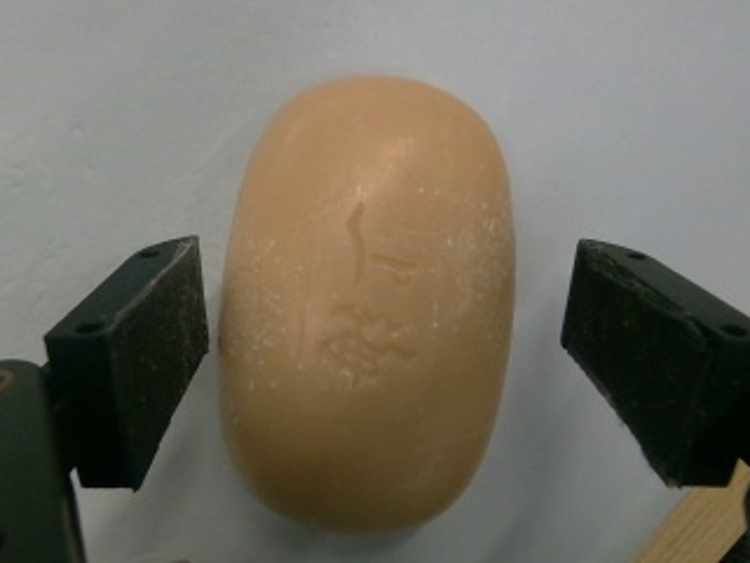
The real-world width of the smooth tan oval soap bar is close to 50 mm.
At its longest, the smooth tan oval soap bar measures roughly 85 mm.
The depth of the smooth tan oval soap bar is 80 mm.
